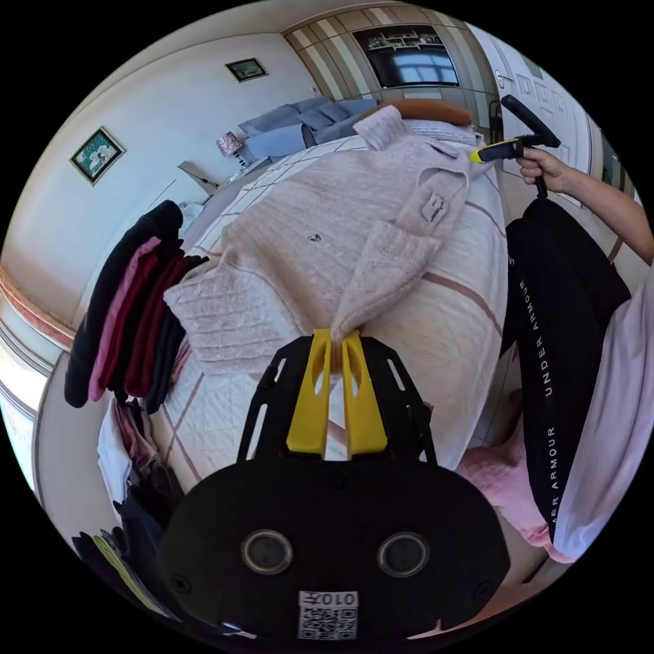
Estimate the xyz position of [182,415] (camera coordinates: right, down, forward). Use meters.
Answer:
(-0.285, 0.161, 0.289)

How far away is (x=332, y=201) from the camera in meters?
0.339

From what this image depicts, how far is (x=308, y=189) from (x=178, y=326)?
0.451 meters

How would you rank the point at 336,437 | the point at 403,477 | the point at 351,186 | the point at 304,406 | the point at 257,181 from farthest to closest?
1. the point at 257,181
2. the point at 351,186
3. the point at 336,437
4. the point at 304,406
5. the point at 403,477

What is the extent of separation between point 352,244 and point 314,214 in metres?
0.140

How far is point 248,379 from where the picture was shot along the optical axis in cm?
24.7

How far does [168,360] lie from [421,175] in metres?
0.657

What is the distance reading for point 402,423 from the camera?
68 millimetres

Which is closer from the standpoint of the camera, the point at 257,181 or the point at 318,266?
the point at 318,266

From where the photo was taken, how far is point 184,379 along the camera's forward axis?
32.8cm

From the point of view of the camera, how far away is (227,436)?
0.229m

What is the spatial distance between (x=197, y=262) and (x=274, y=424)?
0.423 m

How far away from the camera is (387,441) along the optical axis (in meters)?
0.063

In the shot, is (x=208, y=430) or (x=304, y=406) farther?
(x=208, y=430)

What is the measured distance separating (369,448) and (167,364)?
44.8 centimetres

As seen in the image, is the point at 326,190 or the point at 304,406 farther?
the point at 326,190

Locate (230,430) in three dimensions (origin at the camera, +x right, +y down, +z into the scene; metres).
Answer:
(-0.139, 0.137, 0.231)

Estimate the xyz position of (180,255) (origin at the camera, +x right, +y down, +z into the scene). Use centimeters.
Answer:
(-30.3, -16.0, 30.1)

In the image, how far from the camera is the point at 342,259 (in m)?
0.260

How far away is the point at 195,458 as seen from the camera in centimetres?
23.5

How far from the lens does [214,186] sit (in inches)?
64.80

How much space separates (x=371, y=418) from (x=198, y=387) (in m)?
0.347

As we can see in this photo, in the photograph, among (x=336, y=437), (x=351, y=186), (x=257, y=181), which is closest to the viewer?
(x=336, y=437)
